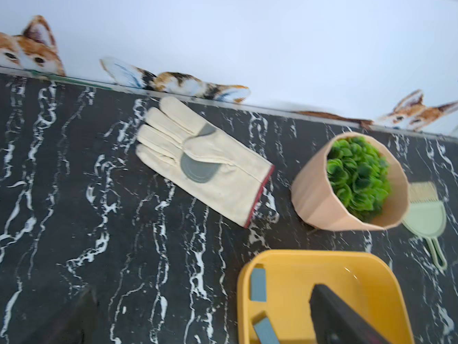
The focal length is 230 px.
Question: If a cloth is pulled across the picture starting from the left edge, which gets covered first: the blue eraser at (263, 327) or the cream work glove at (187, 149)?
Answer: the cream work glove

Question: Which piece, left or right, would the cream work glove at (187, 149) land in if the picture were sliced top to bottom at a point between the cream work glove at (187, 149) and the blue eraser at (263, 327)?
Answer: left

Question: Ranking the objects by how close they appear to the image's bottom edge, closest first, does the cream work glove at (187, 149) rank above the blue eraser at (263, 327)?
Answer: no

